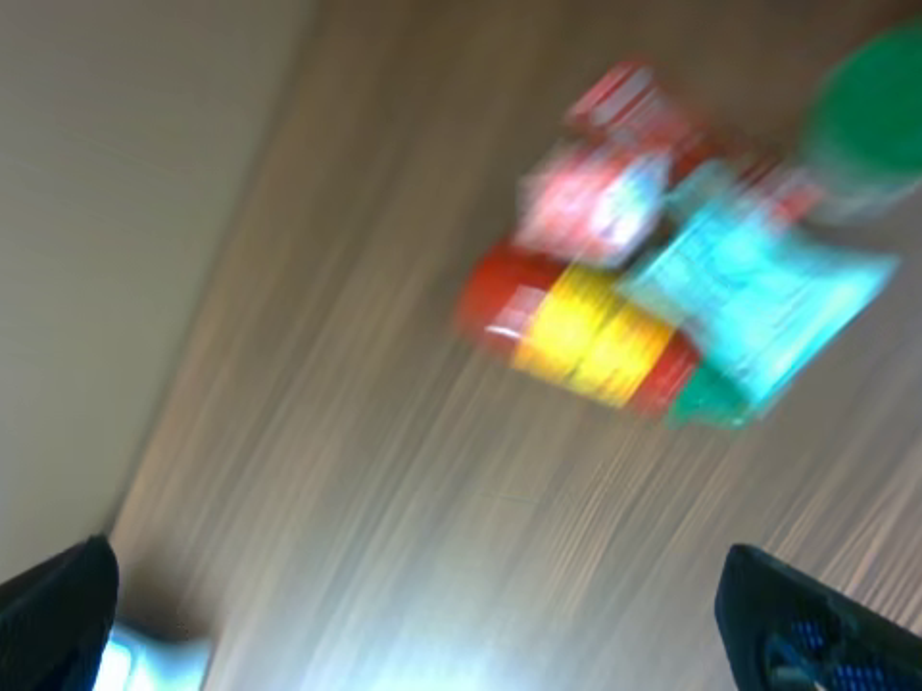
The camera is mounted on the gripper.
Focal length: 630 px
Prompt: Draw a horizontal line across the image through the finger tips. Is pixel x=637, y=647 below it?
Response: Yes.

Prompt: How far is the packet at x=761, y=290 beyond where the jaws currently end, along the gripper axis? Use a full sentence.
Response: The forward offset of the packet at x=761, y=290 from the gripper's fingertips along the approach axis is 26.6 cm.

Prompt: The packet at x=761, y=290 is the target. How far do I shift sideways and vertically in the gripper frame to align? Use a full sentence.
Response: Aligning the claw with the packet at x=761, y=290 in the gripper's own frame takes 19.6 cm to the right and 4.9 cm down.

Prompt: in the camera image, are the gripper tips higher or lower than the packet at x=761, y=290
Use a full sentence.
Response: In the camera image, the gripper tips appear lower than the packet at x=761, y=290.

